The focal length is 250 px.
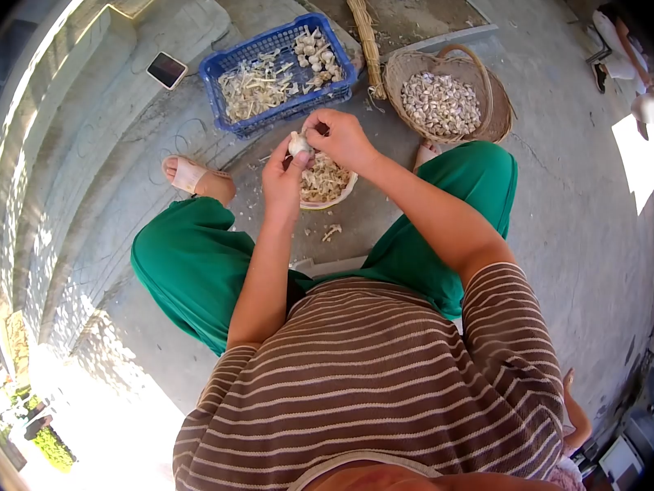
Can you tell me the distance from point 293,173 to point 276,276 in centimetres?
15.4

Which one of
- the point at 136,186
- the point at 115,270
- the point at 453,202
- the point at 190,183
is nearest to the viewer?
the point at 453,202

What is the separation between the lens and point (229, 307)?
384 millimetres

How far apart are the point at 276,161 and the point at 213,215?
197 millimetres

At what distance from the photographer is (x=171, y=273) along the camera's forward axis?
1.061ft

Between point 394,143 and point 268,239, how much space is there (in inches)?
24.90

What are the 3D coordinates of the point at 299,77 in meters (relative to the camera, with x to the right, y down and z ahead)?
(-0.075, -0.489, 0.615)

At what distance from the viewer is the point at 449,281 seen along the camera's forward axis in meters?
0.41

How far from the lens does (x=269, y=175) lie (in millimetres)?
360

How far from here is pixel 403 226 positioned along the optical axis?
0.47 meters

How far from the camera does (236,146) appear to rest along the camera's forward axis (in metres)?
0.68

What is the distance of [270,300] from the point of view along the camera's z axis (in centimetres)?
36.4

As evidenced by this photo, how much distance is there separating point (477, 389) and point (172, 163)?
0.79 meters

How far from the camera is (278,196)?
35.5 centimetres

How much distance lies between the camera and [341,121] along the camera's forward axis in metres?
0.32

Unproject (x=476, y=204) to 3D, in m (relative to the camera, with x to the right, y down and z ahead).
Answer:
(0.227, -0.064, 0.331)

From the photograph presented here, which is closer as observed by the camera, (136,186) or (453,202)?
(453,202)

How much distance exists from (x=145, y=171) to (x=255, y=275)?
0.72 meters

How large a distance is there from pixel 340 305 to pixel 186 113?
79.6 centimetres

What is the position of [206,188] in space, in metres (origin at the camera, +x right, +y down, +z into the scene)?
(-0.335, -0.161, 0.634)

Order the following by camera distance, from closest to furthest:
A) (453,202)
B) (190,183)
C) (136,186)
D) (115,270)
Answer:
(453,202)
(190,183)
(136,186)
(115,270)

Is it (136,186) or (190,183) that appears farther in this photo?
(136,186)

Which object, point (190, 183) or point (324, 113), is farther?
point (190, 183)
